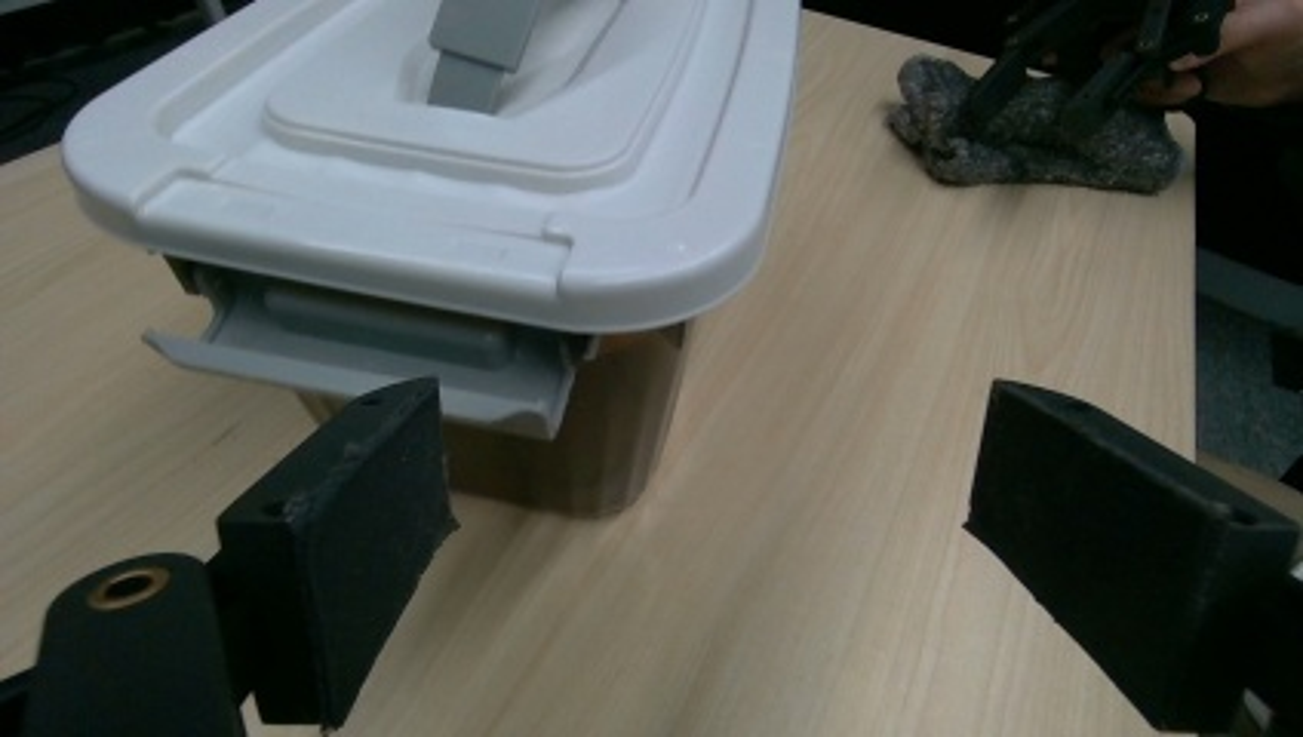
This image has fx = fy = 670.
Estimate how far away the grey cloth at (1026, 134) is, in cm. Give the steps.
True size ≈ 17.4 cm
Edges: (893, 112), (1181, 161)
Size in pixels = √((1181 - 893)² + (161 - 112)²) = 292 px
Distance = focal length · true size / size in pixels = 670 · 17.4 / 292 = 39.9 cm
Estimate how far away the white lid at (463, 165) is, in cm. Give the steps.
True size ≈ 15.9 cm
Edges: (69, 165), (779, 165)
Size in pixels = 779 - 69 = 710 px
Distance = focal length · true size / size in pixels = 670 · 15.9 / 710 = 15.0 cm
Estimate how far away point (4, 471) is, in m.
0.242
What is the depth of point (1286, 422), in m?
1.179
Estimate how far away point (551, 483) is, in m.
0.227
